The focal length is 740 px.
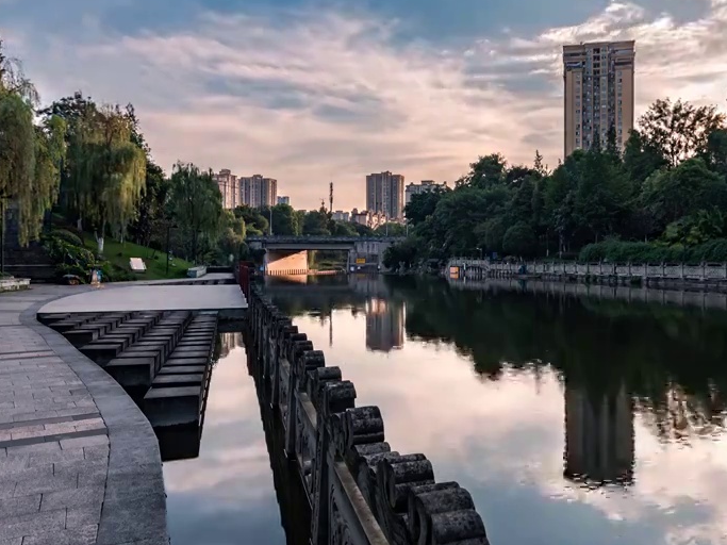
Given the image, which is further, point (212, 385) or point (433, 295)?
point (433, 295)

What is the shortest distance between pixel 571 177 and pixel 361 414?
65.9 m

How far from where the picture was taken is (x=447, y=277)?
77915 millimetres

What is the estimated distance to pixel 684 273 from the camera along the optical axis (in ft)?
147

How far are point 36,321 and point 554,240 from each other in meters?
60.5

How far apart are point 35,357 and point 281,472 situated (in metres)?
4.82

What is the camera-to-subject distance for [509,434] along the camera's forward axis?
399 inches

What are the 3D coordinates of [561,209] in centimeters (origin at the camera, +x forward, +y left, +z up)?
(6406, -1757, 563)

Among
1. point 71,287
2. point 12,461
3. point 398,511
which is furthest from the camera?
point 71,287

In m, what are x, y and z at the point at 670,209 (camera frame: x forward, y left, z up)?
(55.96, -24.22, 5.05)

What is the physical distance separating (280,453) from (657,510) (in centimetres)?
531

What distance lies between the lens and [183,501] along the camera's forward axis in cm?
829

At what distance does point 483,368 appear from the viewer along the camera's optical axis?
53.0 ft

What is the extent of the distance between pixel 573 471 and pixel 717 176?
5249 cm

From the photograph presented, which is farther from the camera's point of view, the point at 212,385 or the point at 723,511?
the point at 212,385

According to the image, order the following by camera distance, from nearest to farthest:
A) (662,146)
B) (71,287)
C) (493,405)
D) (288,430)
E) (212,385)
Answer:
(288,430)
(493,405)
(212,385)
(71,287)
(662,146)

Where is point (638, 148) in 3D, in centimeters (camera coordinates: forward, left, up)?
(7103, -2733, 1240)

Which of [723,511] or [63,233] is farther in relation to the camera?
[63,233]

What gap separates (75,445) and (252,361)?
40.7 feet

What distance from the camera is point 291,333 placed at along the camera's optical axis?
9.02 metres

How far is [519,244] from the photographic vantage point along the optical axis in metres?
71.5

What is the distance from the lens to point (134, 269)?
146ft

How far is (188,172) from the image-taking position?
53.1 m
